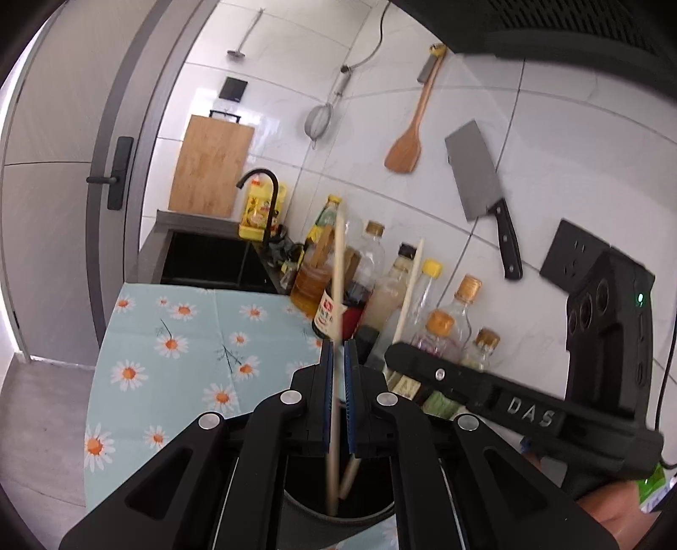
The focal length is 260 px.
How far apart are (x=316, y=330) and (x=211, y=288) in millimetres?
570

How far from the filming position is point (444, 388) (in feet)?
0.40

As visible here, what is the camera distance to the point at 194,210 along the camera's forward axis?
2.777 ft

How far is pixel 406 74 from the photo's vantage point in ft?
1.72

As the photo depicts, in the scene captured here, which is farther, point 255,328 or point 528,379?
point 255,328

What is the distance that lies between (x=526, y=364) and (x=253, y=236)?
942 mm

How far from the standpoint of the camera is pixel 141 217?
2.518ft

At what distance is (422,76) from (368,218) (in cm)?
38.5

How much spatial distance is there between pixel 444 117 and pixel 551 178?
0.27 meters

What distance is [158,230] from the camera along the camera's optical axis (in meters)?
0.74

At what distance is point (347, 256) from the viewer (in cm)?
48.9

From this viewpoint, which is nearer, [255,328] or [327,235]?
[255,328]

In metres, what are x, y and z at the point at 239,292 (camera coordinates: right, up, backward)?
(-0.241, -0.024, -0.594)

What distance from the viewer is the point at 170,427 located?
0.24 m

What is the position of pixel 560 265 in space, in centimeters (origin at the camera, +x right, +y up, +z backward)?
(30.0, 2.3, -26.1)

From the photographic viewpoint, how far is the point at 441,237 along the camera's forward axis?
17.63 inches

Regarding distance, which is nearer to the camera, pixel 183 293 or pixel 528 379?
pixel 528 379
